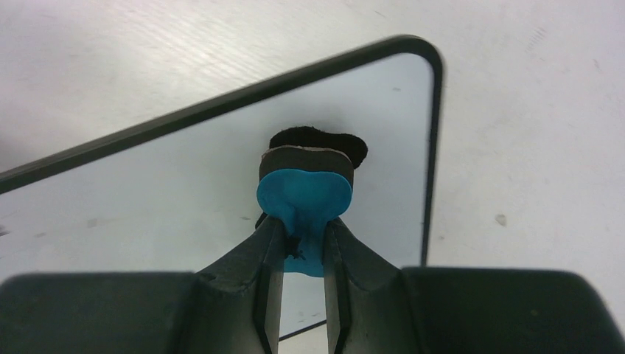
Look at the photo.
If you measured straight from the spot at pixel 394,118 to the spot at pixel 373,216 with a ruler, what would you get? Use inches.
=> Around 3 in
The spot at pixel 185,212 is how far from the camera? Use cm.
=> Around 23 cm
